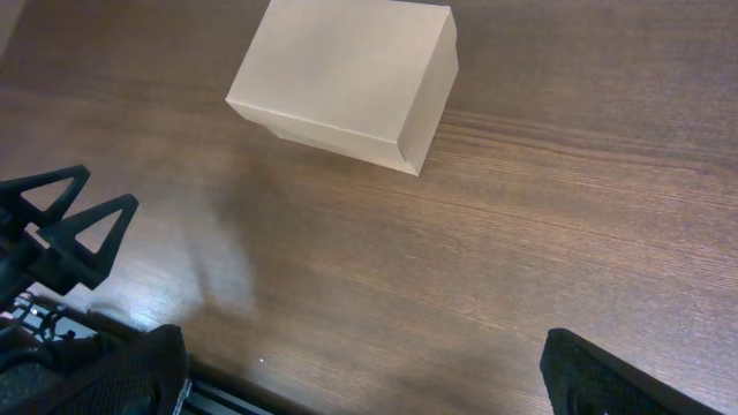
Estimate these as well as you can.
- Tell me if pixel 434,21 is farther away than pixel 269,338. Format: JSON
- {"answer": false}
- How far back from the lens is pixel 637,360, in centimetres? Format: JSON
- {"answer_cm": 31.1}
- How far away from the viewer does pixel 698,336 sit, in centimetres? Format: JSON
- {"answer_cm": 30.3}
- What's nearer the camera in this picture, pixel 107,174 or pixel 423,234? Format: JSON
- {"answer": "pixel 423,234"}
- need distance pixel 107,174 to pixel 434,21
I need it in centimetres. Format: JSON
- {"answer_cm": 52.2}
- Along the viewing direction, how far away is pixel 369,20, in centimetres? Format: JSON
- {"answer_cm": 35.2}
